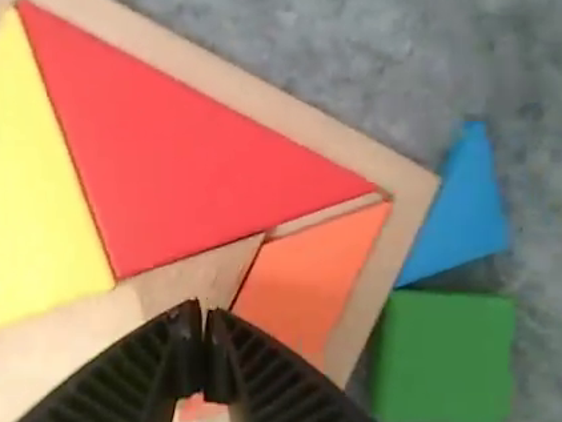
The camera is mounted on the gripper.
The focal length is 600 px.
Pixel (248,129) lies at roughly 15 cm from the camera.
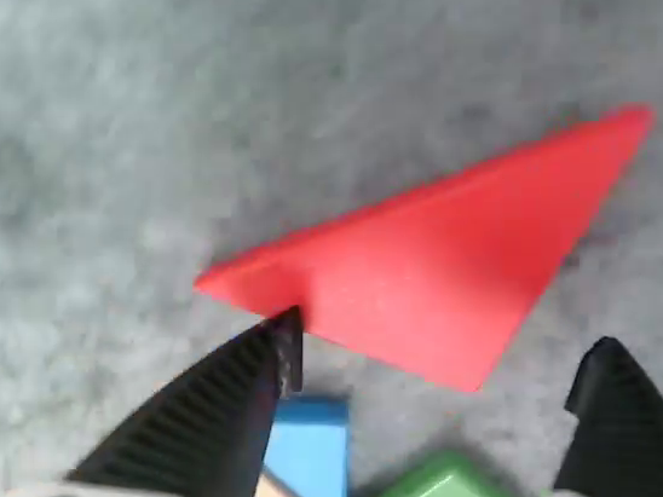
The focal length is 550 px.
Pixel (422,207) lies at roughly 11 cm from the camera.
